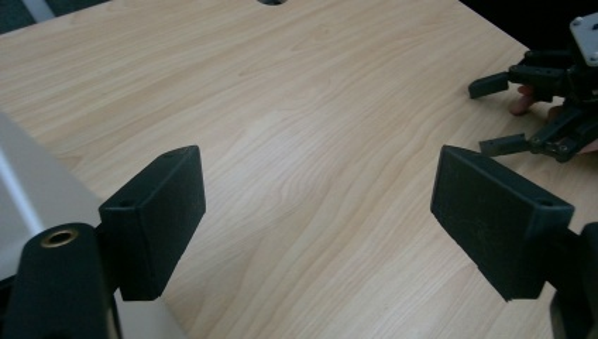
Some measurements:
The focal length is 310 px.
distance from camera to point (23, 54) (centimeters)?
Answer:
Point (23, 54) sits about 31.2 centimeters away.
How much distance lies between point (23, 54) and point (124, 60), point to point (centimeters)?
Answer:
It's about 9.6 centimeters.
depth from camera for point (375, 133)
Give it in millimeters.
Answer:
329 millimeters from the camera.
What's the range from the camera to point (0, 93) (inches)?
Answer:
Estimated at 11.3 inches.
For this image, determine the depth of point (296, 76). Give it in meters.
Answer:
0.352 meters, roughly.
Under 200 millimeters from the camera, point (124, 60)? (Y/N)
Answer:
N
